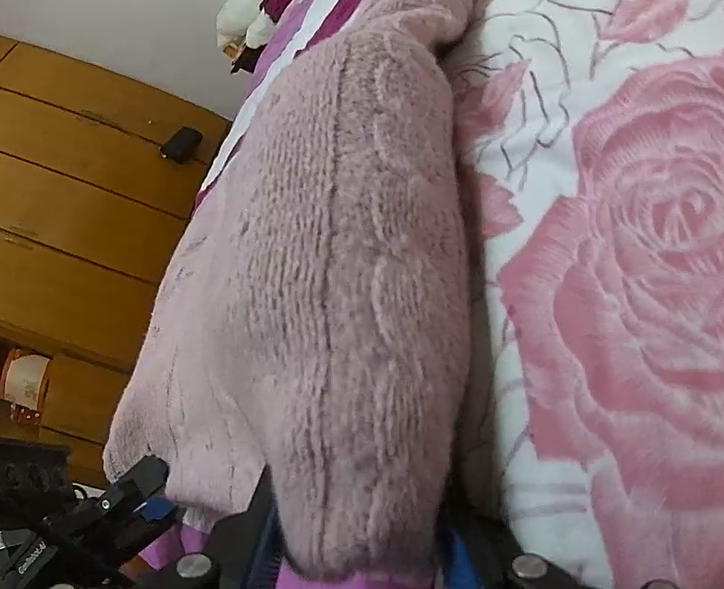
**Question:** Which object, the spot at (111, 419) or the spot at (546, 544), has more distance to the camera?
(A) the spot at (111, 419) (B) the spot at (546, 544)
**Answer:** A

**Question:** Distance of the spot at (123, 326) from the lens?
(A) 566.3 centimetres (B) 987.6 centimetres (C) 186.2 centimetres (D) 324.7 centimetres
**Answer:** C

**Question:** What's the z-distance of the spot at (252, 17) from the camera?
(A) 166.7 centimetres (B) 48.9 centimetres (C) 90.3 centimetres
**Answer:** A

**Question:** In the actual world, the spot at (111, 419) is how far from the spot at (546, 544)?
(A) 139.6 centimetres (B) 211.6 centimetres (C) 320.8 centimetres
**Answer:** B

**Question:** At what distance from the camera does the spot at (296, 500) appear?
(A) 17.7 centimetres (B) 8.8 centimetres
**Answer:** B

**Question:** Can you tell how far the spot at (299, 552) is from the camera?
(A) 8.6 centimetres (B) 4.7 centimetres
**Answer:** A

